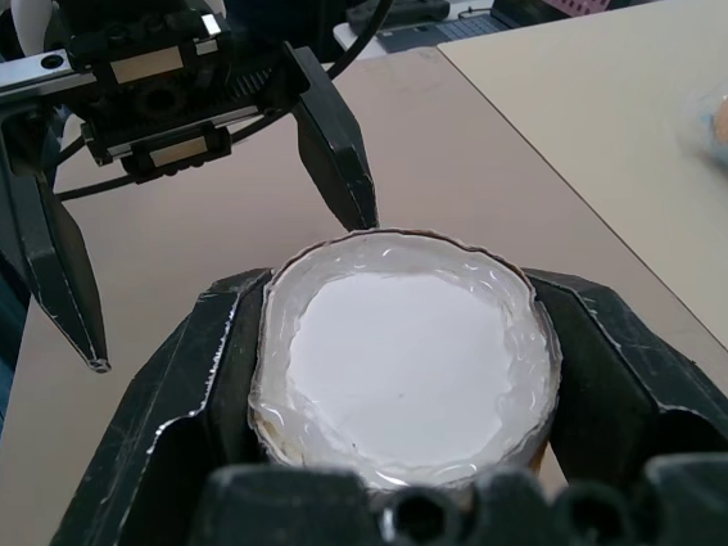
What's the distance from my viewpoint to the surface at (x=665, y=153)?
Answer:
The camera is 41.8 centimetres from the surface at (x=665, y=153).
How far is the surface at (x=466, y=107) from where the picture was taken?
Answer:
Roughly 48.3 centimetres.
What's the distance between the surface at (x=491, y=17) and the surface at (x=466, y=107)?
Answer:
Around 65.9 centimetres.
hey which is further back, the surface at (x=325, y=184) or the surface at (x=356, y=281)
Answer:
I think the surface at (x=325, y=184).
